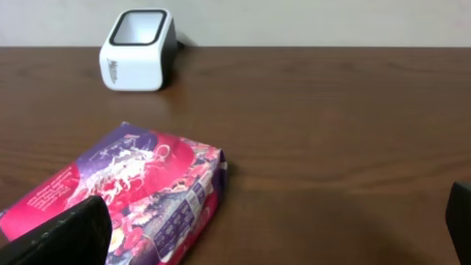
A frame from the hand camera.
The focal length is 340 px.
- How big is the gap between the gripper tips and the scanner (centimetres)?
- 40.9 cm
